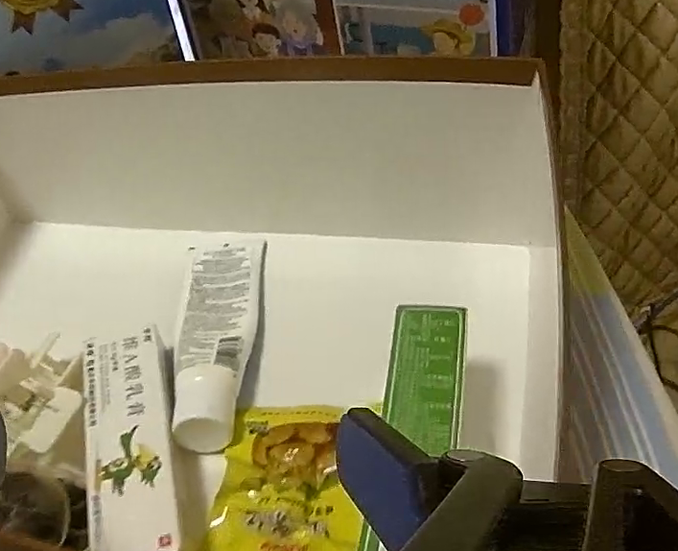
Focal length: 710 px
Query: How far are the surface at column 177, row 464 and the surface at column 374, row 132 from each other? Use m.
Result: 0.18 m.
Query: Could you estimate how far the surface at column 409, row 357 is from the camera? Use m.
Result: 0.28 m.
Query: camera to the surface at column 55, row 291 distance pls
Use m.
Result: 0.41 m.
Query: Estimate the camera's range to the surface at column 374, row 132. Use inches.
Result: 14 in.
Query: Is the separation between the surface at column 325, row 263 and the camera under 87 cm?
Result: Yes.
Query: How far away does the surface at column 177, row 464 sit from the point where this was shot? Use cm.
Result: 30 cm.
